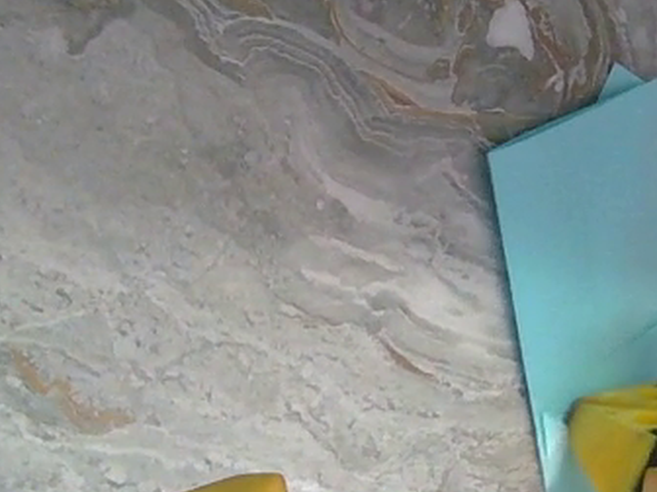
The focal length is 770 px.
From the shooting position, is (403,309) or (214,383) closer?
(214,383)

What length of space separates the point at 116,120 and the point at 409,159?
85 millimetres

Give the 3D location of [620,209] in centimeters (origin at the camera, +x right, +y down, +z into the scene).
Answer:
(11.2, -1.4, 28.2)

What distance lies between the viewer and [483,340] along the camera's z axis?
25.8 centimetres

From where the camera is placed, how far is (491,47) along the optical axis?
0.241m

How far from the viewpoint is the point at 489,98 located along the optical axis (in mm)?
244

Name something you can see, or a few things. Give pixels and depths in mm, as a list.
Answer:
- grey marbled table (110, 145): 187 mm

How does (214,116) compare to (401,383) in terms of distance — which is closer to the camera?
(214,116)

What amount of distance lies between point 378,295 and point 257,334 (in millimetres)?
40

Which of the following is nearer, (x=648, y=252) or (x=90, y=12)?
(x=90, y=12)

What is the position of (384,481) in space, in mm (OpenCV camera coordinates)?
(18, 74, 244)

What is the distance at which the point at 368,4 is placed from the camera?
0.216 metres

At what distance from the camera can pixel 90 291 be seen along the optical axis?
190 millimetres

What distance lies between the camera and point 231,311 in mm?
209

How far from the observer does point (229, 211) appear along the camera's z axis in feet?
0.672

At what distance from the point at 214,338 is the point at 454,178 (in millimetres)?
89

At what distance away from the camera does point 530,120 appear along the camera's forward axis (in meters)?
0.254

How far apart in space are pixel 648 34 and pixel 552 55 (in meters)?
0.055
